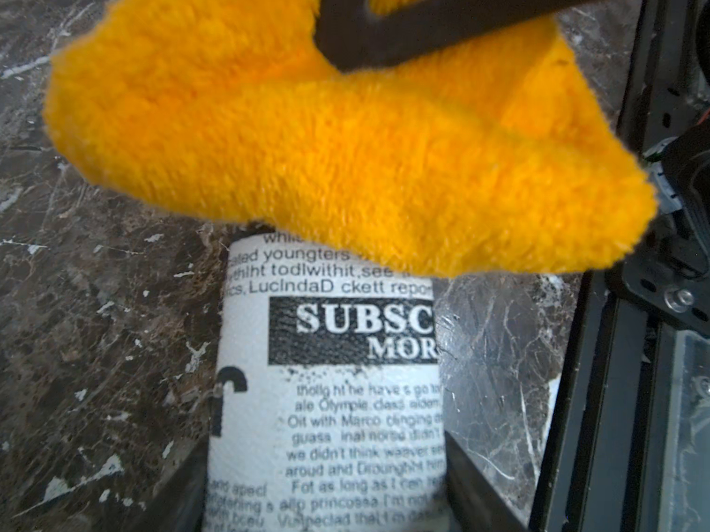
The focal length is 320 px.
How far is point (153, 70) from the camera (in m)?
0.066
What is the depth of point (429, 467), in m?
0.074
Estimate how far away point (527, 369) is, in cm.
18.4
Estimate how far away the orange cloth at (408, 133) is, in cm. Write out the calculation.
True size ≈ 13.2 cm
Edge pixels: (48, 133), (613, 133)
Size in pixels = 613 - 48 = 565 px
Distance = focal length · true size / size in pixels = 320 · 13.2 / 565 = 7.5 cm
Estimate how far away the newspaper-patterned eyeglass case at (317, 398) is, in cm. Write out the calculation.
True size ≈ 5.5 cm
Edge pixels: (219, 391), (441, 407)
Size in pixels = √((441 - 219)² + (407 - 391)²) = 223 px
Distance = focal length · true size / size in pixels = 320 · 5.5 / 223 = 7.9 cm
